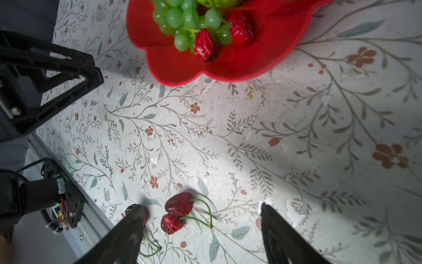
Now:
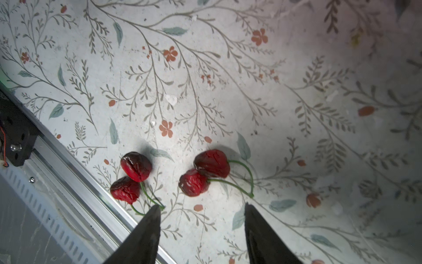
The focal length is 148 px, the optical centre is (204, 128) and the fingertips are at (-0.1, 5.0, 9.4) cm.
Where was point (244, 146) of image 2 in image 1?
[202, 186]
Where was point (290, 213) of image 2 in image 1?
[248, 239]
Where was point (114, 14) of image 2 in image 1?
[119, 115]
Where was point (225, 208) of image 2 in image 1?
[201, 241]
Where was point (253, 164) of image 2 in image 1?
[212, 199]
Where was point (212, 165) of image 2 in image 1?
[176, 206]
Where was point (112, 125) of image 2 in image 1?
[123, 186]
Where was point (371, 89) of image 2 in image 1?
[272, 125]
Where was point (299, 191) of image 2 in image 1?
[249, 217]
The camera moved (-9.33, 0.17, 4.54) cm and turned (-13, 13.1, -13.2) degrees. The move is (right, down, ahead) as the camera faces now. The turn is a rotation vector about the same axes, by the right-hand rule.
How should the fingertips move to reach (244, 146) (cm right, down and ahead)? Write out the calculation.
Match in image 1: (202, 186)
Lens distortion: small
With the camera's turn undone = (202, 186) rotated by (13, -13.1, 13.2) degrees = (159, 146)
Parallax in x = 159 − 244 = -85 px
Pixels from centre = 159 − 204 = -45 px
Depth = (focal length × move right − pixels from centre × move ahead) ÷ parallax = (148 × (-9.33) − (-45) × 4.54) ÷ (-85) = (-1380.84 − (-204.3)) ÷ (-85) = -1176.54 ÷ (-85) = 13.8 cm
Right of the camera = (x − centre x) × depth ÷ focal length = (244 − 204) × 13.8 ÷ 148 = 3.7 cm
Down from the camera = (y − centre y) × depth ÷ focal length = (146 − 128) × 13.8 ÷ 148 = 1.7 cm
Offset = (right, down, depth) − fingertips = (3.7, 1.7, 13.8) − (-0.1, 5.0, 9.4) = (3.8, -3.3, 4.4) cm
Between the fingers? no
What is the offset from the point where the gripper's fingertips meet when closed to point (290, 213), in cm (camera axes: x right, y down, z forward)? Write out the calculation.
Match in image 1: (248, 239)
Lens distortion: small
With the camera's turn undone = (248, 239) rotated by (13, -13.1, 13.2) degrees = (191, 194)
Parallax in x = 191 − 290 = -99 px
Pixels from centre = 191 − 204 = -13 px
Depth = (focal length × move right − pixels from centre × move ahead) ÷ parallax = (148 × (-9.33) − (-13) × 4.54) ÷ (-99) = (-1380.84 − (-59.02)) ÷ (-99) = -1321.82 ÷ (-99) = 13.4 cm
Right of the camera ≈ 7.9 cm
Down from the camera ≈ 7.3 cm
Offset = (right, down, depth) − fingertips = (7.9, 7.3, 13.4) − (-0.1, 5.0, 9.4) = (8.0, 2.3, 4.0) cm
Between the fingers? no
